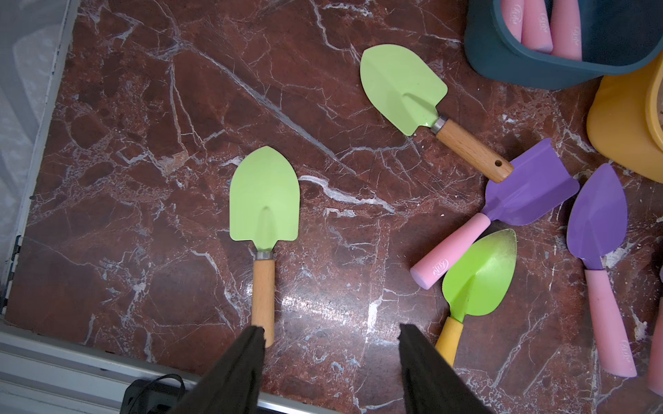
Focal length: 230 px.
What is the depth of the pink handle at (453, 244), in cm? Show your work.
Physical size ≈ 10.4 cm
Edges: (416, 282), (485, 214)
Size in pixels = √((485 − 416)² + (282 − 214)²) = 97 px
Distance from the camera = focal length × physical size / size in pixels = 230 × 10.4 / 97 = 24.7 cm
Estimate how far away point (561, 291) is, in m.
0.275
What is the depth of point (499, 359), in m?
0.275
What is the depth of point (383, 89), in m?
0.255
